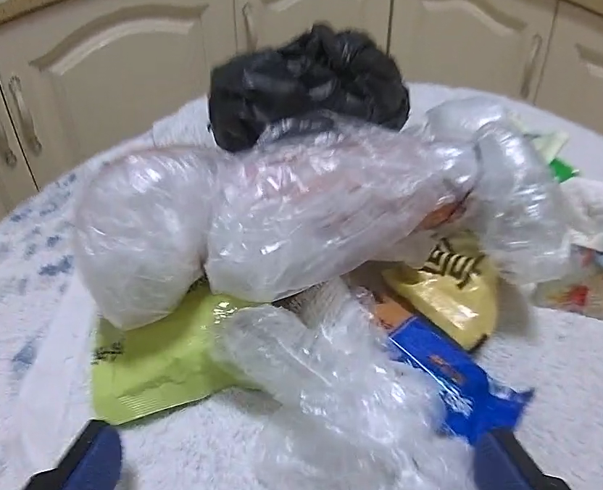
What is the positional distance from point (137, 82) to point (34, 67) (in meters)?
0.187

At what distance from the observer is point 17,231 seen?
10.52 inches

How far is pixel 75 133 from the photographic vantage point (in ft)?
2.294

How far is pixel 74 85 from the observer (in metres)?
0.653

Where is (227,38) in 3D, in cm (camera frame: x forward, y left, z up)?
(79.0, 13.2, 38.2)

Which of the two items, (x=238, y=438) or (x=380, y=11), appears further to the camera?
(x=380, y=11)

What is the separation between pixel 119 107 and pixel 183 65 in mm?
135

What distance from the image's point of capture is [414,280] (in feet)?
0.630

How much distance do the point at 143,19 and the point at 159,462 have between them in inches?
28.10

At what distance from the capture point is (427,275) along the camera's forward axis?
192 millimetres

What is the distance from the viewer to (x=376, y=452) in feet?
0.459

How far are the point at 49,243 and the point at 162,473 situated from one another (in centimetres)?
16.7

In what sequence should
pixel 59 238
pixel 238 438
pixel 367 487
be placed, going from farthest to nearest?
1. pixel 59 238
2. pixel 238 438
3. pixel 367 487

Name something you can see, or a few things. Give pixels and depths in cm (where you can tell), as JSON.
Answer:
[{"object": "blue wrapper", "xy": [456, 383]}, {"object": "green wrapper", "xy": [151, 369], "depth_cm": 17.6}, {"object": "yellow packet", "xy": [448, 289], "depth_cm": 18.8}, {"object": "black bag", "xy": [307, 86]}, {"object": "crumpled clear plastic sheet", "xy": [354, 449]}]

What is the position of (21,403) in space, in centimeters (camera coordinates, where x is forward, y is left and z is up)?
(17.6, 12.8, -6.9)

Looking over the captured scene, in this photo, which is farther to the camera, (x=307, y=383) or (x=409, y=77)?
(x=409, y=77)

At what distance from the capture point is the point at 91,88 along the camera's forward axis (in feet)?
2.225

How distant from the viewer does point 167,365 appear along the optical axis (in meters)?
0.175
